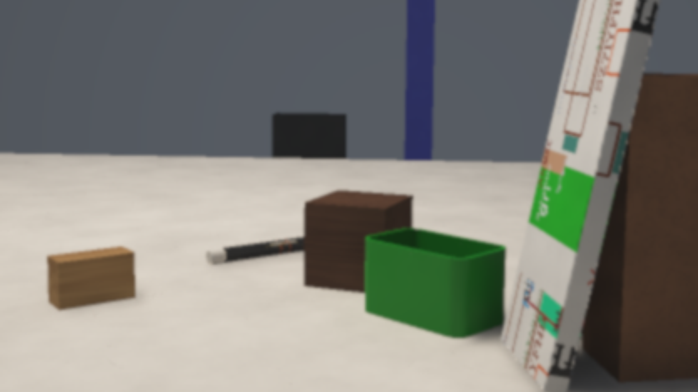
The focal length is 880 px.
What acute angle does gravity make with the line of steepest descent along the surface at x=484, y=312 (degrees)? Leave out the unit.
0

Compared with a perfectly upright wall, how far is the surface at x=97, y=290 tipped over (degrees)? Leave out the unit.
0

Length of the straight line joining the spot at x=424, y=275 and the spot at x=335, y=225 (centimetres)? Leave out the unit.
9

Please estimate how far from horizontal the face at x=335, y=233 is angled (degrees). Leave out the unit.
90

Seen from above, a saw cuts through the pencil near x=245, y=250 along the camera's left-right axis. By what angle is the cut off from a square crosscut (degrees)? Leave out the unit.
56

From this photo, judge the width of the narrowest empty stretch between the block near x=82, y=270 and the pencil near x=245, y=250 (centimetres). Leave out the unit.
7

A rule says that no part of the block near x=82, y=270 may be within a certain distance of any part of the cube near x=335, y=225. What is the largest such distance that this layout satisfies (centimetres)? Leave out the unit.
10

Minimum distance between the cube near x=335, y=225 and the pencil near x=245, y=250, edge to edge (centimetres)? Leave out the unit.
5

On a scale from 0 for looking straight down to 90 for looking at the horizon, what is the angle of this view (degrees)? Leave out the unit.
80

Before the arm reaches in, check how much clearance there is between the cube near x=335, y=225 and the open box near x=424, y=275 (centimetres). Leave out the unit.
1

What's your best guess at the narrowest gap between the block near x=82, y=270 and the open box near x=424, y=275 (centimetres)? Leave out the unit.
13

